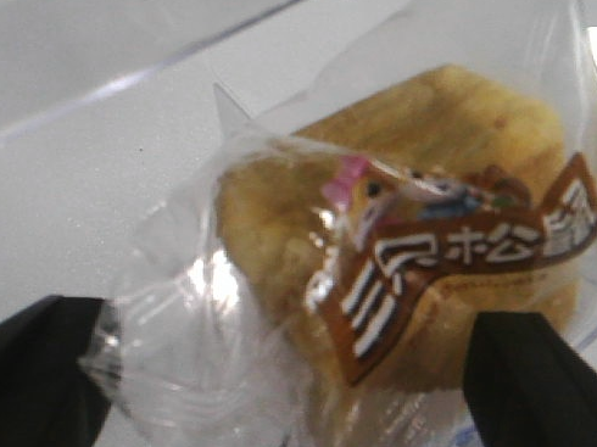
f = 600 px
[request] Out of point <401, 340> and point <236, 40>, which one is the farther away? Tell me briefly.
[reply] The farther one is point <236, 40>.
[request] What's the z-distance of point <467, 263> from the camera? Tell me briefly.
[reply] Depth: 0.118 m.
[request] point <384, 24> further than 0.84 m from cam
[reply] No.
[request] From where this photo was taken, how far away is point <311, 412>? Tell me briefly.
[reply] Approximately 0.116 m.
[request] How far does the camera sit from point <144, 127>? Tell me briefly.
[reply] Estimated at 0.340 m.
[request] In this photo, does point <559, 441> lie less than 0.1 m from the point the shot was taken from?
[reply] Yes.
